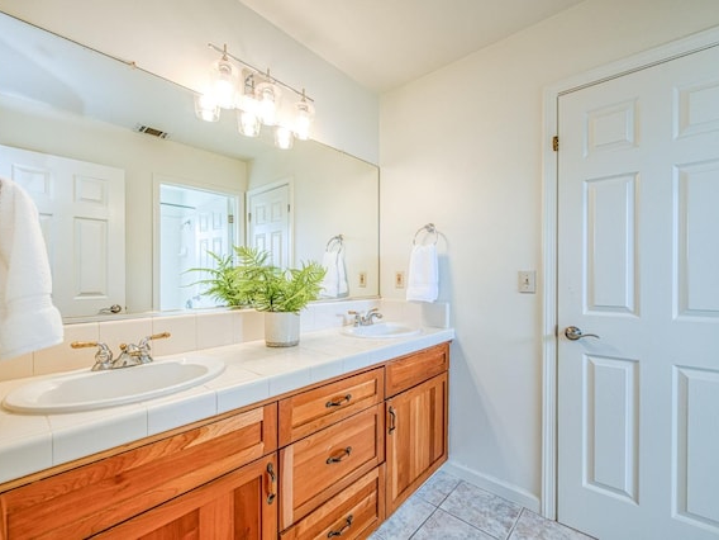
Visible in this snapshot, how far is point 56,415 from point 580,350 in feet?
5.89

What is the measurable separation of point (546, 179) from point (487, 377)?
104 centimetres

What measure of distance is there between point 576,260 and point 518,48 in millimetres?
1106

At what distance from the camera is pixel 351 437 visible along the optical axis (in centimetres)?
129

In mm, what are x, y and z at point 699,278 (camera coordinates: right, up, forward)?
(1278, -31, 1175)

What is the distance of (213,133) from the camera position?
1522 millimetres

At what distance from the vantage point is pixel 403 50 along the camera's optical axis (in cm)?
180

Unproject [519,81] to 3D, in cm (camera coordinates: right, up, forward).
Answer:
(82, 95, 164)

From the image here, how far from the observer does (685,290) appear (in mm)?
1204

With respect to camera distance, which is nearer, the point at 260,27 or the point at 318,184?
the point at 260,27

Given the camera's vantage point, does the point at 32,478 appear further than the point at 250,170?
No

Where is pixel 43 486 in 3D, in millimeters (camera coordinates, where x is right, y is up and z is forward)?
(-611, -420, 678)

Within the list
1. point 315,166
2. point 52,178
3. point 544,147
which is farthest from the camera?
point 315,166

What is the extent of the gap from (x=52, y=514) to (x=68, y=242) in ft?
2.75

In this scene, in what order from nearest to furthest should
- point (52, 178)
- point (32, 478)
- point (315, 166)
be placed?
point (32, 478) < point (52, 178) < point (315, 166)

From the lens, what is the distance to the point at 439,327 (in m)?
1.90

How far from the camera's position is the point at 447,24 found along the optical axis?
63.3 inches

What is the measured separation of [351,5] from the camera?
152cm

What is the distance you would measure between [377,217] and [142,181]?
133cm

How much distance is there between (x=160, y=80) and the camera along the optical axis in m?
1.34

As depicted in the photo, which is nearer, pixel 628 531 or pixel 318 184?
pixel 628 531

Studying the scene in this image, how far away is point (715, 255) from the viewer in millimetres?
1144

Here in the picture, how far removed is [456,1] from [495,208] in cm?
96
